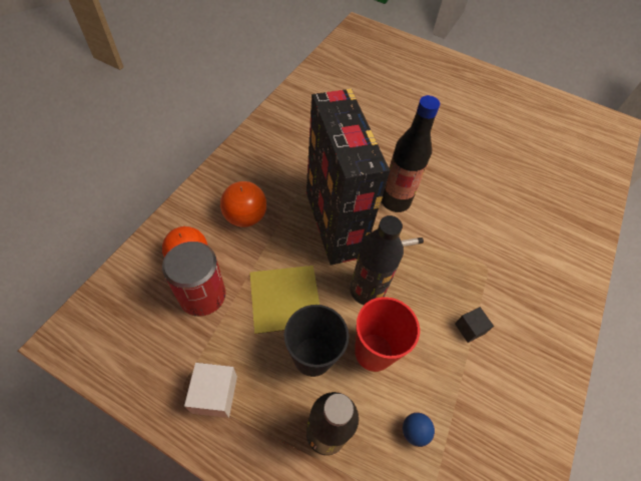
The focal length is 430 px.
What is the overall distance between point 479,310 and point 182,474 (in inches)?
45.36

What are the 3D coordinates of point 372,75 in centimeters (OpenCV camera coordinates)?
(12.2, -38.8, 100.4)

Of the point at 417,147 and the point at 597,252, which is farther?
the point at 597,252

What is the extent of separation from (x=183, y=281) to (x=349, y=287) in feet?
0.88

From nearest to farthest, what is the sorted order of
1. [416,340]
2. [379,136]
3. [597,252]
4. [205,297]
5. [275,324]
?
1. [416,340]
2. [205,297]
3. [275,324]
4. [597,252]
5. [379,136]

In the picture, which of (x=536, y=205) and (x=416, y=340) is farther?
(x=536, y=205)

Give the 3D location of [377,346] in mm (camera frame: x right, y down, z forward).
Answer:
(87, 162, 652)

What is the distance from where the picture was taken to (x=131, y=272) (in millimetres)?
697

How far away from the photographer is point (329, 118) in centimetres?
58.7

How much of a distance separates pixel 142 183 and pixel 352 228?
5.156 feet

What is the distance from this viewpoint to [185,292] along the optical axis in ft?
1.92

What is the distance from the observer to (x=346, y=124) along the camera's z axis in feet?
1.91

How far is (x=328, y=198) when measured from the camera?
2.112 feet

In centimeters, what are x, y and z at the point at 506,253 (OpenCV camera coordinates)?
(33.3, 2.2, 76.3)

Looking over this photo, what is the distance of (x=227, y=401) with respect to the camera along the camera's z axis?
1.847ft

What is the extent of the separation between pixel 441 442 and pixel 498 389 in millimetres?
122

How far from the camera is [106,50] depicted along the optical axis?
225.8cm

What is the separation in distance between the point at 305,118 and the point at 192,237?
39.4cm

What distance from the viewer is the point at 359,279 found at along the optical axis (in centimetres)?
63.8

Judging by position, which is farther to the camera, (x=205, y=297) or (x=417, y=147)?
(x=417, y=147)

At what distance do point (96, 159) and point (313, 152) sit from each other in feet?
5.57

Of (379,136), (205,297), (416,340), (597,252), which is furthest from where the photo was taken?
(379,136)

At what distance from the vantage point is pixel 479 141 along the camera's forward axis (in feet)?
2.98
